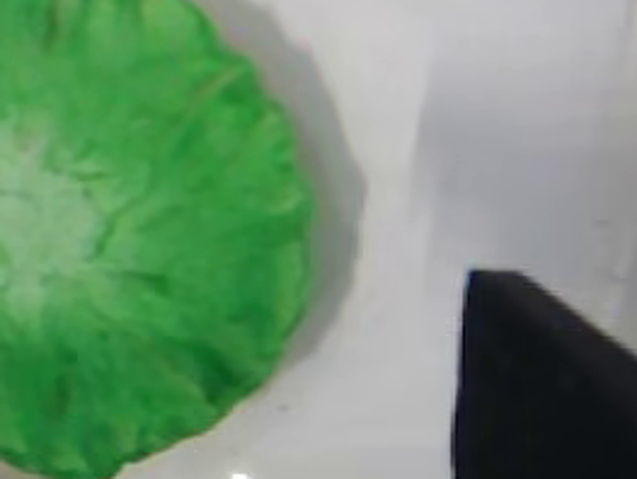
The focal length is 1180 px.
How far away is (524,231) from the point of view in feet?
0.853

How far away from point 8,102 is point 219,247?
54 mm

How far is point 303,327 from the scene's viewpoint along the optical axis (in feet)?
0.906

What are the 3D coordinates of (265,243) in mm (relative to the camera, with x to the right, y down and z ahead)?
(-11, 1, 241)

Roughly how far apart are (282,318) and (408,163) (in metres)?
0.046

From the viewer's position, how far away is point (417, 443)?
0.276 metres

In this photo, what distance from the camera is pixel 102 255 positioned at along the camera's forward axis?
0.243 metres

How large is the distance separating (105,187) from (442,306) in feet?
0.259

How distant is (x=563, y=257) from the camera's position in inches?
10.21

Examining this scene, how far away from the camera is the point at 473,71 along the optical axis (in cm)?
25.5

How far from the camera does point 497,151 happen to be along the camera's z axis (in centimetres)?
25.7

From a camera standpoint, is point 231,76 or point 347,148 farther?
point 347,148

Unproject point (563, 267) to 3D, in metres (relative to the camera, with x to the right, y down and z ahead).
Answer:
(0.051, 0.005, 0.260)

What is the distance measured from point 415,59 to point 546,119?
30 mm

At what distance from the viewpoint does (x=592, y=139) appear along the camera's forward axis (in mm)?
253

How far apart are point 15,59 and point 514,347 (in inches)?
6.32

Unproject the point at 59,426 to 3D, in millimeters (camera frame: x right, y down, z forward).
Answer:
(-55, 40, 252)

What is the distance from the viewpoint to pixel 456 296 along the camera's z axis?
266mm

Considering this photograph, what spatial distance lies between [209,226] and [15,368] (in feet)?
0.175
